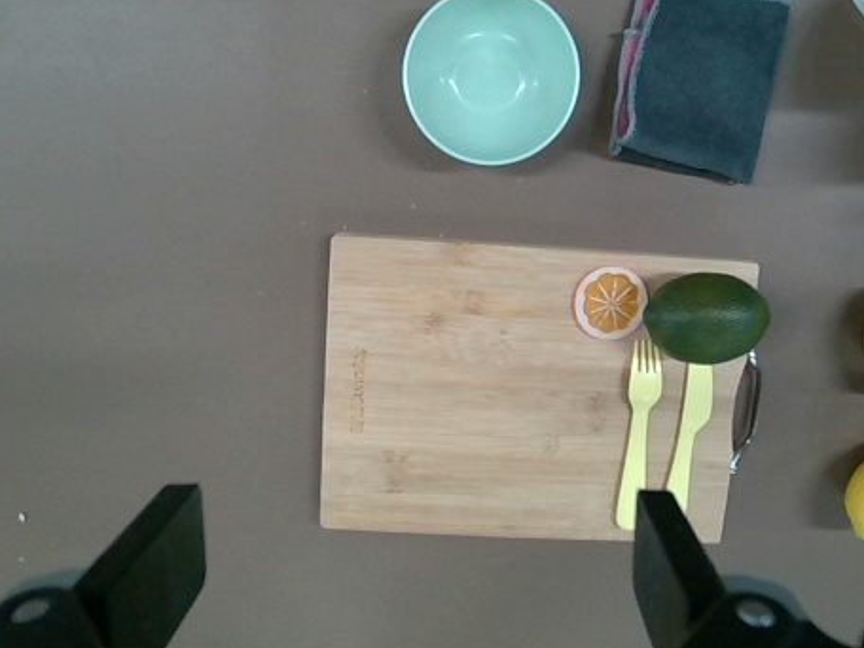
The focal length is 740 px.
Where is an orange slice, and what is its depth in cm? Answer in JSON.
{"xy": [611, 294], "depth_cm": 56.2}
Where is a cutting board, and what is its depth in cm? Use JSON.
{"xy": [476, 415], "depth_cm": 57.6}
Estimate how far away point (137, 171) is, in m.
0.55
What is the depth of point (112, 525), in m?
0.59
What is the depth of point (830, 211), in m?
0.57
